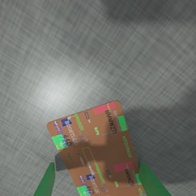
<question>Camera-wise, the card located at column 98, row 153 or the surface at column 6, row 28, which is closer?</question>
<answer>The surface at column 6, row 28, it seems.</answer>
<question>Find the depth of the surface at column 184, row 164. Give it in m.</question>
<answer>Somewhere near 0.112 m.</answer>
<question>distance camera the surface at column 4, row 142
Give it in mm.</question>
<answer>Looks like 102 mm.</answer>
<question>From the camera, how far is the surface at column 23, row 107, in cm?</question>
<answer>I'd say 9.6 cm.</answer>
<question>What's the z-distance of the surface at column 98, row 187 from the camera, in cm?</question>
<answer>Roughly 11.4 cm.</answer>
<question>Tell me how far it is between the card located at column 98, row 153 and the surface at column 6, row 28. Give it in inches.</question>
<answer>It's about 3.9 in.</answer>
